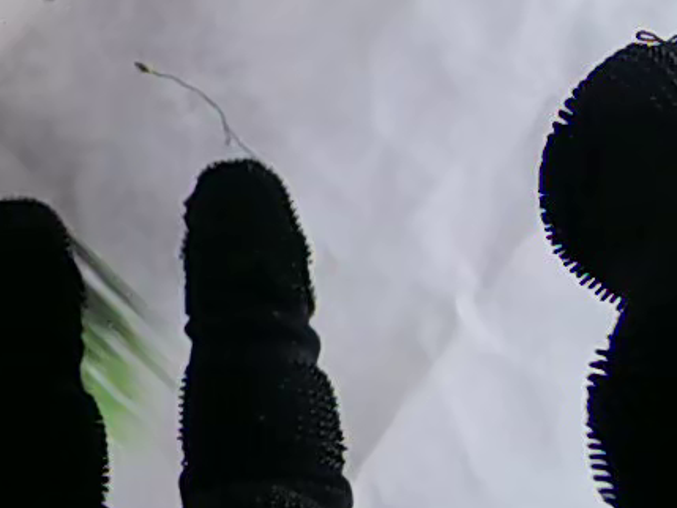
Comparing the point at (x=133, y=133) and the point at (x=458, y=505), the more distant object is the point at (x=458, y=505).
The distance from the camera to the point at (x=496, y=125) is 52.5 centimetres.
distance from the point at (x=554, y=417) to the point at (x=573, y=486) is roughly 3.7 centimetres
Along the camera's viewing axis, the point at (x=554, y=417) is 52.7 centimetres out.
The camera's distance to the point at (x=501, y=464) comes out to 51.1 centimetres.
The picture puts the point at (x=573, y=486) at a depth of 53.0 centimetres.
